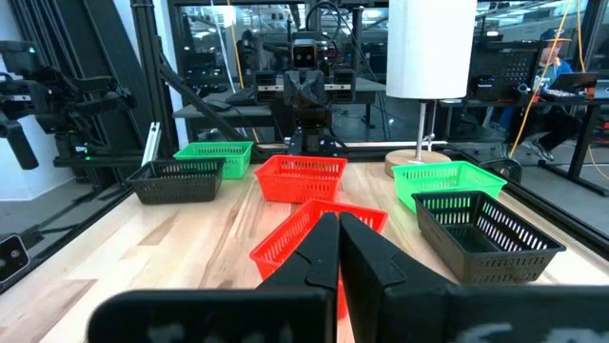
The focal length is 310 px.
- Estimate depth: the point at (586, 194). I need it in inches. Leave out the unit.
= 97
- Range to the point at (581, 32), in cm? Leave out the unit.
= 304
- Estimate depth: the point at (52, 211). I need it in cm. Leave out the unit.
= 226
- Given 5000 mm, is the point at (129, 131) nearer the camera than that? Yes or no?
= yes
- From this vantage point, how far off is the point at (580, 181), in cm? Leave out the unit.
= 269
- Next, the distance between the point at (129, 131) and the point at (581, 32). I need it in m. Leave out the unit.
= 4.50
